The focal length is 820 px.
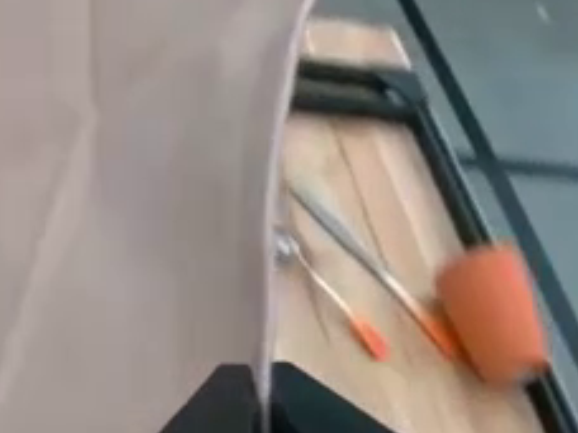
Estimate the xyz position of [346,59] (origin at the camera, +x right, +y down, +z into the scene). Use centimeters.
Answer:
(6.2, -18.5, 99.5)

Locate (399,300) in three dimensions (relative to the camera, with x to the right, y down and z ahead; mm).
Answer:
(97, 77, 766)

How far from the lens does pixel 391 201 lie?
860 millimetres

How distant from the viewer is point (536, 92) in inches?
110.86

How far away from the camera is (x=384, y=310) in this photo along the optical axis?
29.62 inches

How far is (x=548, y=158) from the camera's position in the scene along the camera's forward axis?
2575 millimetres

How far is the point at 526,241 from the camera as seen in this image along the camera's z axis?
226.4 cm

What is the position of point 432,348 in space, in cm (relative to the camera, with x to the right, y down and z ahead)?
(12.3, 11.7, 74.3)

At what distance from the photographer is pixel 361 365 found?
2.294 ft

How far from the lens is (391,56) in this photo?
103.9cm

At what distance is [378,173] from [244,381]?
0.795m

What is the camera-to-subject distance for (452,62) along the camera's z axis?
276.3 cm

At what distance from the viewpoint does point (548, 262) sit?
88.20 inches

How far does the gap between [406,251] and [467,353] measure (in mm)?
122
